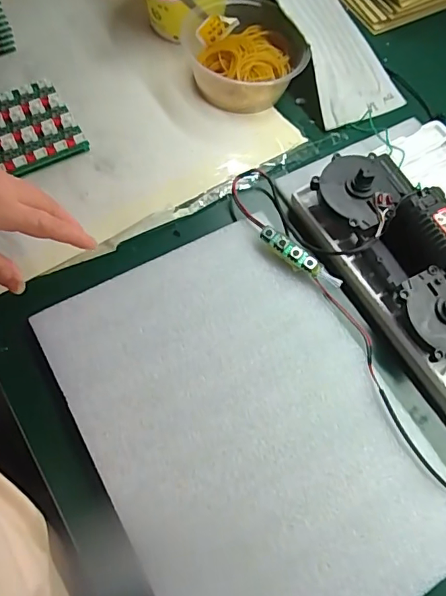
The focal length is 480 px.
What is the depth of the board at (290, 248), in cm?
46.1
